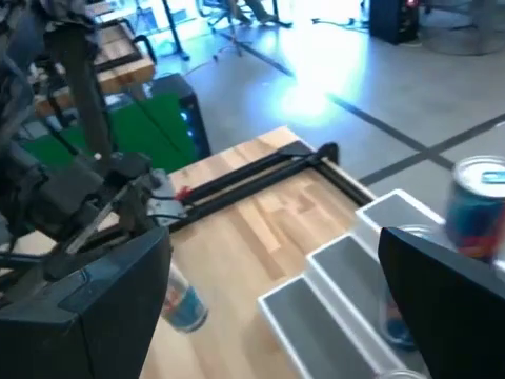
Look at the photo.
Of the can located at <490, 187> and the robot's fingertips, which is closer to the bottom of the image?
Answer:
The robot's fingertips.
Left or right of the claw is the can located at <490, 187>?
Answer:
Right.
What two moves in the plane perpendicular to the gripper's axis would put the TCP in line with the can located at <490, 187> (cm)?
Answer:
Right 17.8cm and down 3.9cm.
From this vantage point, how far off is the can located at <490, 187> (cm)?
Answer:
Approx. 26.9cm.
